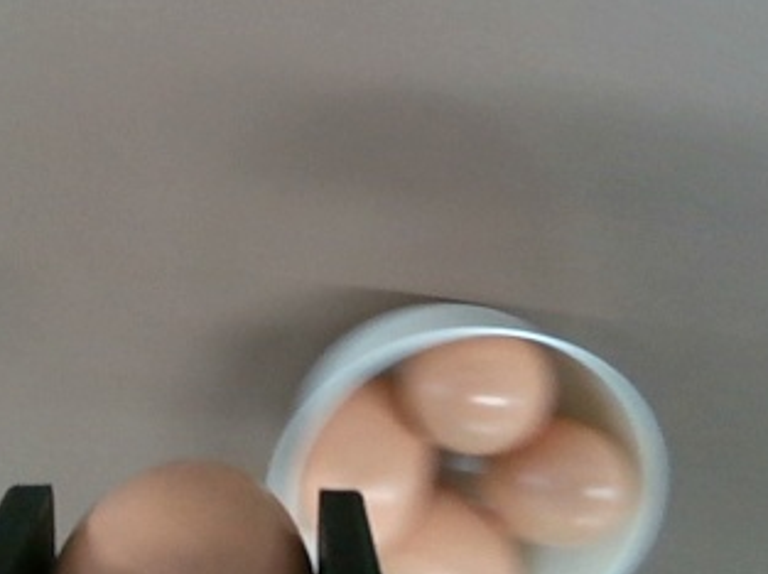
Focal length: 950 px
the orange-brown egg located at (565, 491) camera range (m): 0.287
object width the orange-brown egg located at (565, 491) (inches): 1.7
